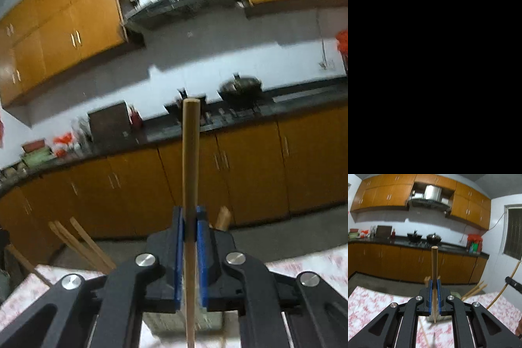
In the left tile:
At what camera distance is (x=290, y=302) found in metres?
0.06

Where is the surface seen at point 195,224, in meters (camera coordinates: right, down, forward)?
(0.010, 0.024, 0.111)

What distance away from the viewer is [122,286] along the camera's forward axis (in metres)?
0.07

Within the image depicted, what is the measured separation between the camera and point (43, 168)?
6.142 feet

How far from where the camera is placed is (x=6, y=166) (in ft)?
6.80

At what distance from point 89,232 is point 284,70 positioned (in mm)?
2143

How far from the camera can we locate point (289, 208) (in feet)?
4.85

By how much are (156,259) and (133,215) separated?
5.739ft

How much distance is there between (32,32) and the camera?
1650 millimetres

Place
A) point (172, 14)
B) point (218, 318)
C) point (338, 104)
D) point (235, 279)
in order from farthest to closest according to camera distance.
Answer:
point (172, 14)
point (338, 104)
point (218, 318)
point (235, 279)

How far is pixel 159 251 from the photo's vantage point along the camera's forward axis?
0.09 meters

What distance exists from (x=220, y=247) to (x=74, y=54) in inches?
79.17

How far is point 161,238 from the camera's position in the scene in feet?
0.32

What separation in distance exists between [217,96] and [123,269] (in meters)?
1.95

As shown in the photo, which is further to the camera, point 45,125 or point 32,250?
point 45,125

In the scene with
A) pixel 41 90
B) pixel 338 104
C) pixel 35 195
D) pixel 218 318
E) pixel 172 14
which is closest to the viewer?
pixel 218 318

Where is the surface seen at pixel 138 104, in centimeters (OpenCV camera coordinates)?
(-32.1, -61.2, 205.7)

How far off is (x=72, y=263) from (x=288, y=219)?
1714 mm

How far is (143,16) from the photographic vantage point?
1385 millimetres

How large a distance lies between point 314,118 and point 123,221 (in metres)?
1.54

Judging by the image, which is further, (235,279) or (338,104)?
(338,104)

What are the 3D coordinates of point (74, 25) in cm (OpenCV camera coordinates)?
(-82.7, -117.3, 154.6)
